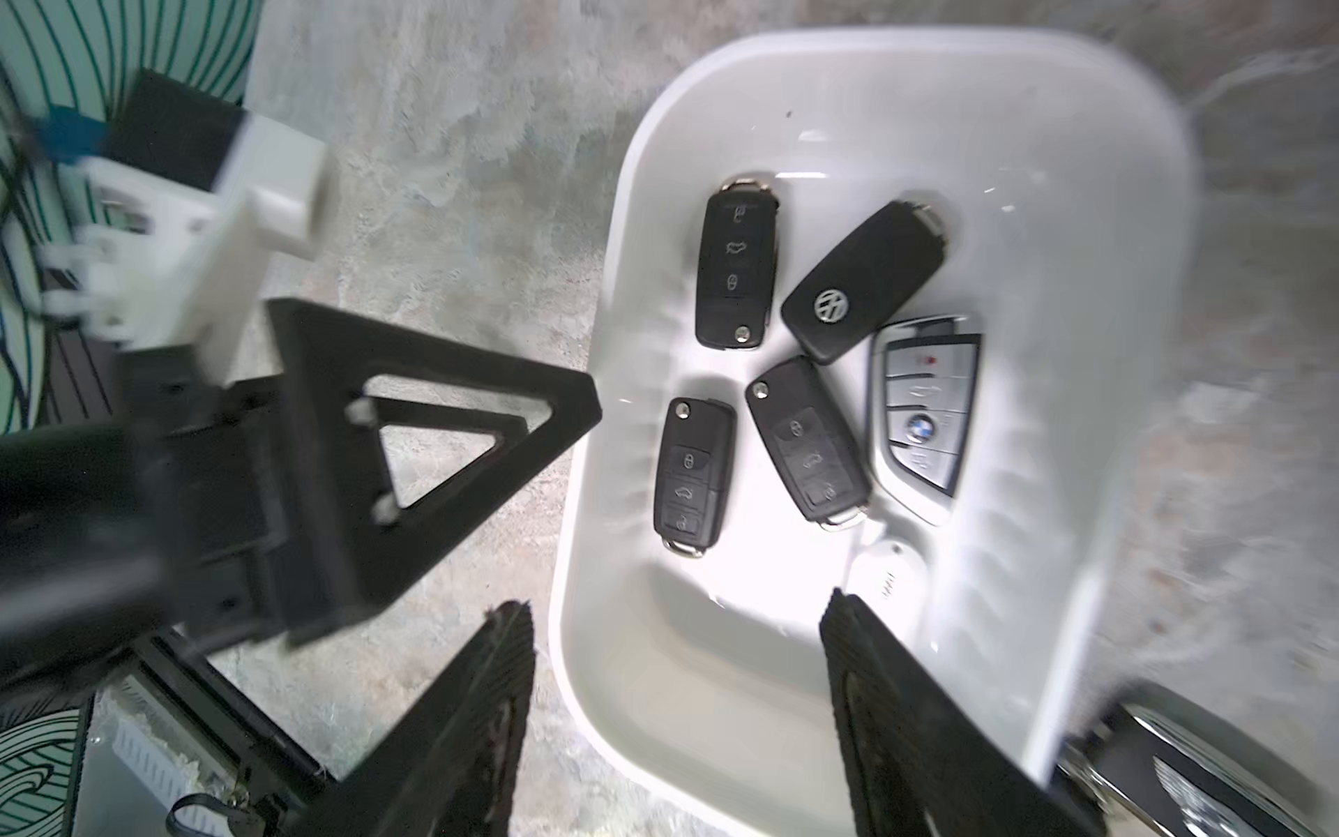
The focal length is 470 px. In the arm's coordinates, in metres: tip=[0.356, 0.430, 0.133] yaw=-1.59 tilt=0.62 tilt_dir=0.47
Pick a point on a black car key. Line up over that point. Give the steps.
Black car key: at (886, 259)
Where the gripper would land: (763, 558)
Gap right in the image ≈ 0.051 m
Gap up in the image ≈ 0.115 m
Image right, in the arm's axes = (cos(yaw), sin(yaw)) = (cos(-1.59), sin(-1.59)) = (-0.019, -1.000)
Image up, in the arm's axes = (-sin(yaw), cos(yaw)) = (1.000, -0.019)
Move = gap right * image right + gap up * image up = 0.051 * (-0.019, -1.000) + 0.115 * (1.000, -0.019) = (0.114, -0.053) m
Target = tip + move = (0.356, 0.430) + (0.114, -0.053) = (0.470, 0.377) m
Length of the move = sqrt(0.114^2 + (-0.053)^2) = 0.126 m
Lined up to begin with (within 0.02 m)? 0.126 >= 0.02, so no
